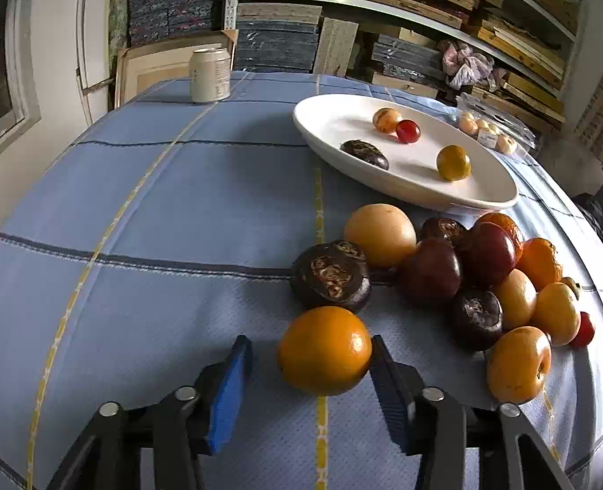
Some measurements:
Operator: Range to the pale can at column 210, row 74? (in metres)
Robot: 0.330 metres
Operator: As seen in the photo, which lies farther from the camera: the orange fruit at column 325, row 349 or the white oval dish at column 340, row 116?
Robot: the white oval dish
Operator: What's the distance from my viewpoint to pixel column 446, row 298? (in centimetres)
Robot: 13.1 centimetres
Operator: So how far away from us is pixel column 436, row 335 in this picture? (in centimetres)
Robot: 13.7 centimetres
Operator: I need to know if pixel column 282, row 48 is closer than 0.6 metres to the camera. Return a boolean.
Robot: false
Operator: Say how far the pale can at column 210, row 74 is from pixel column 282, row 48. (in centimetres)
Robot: 101.3 centimetres
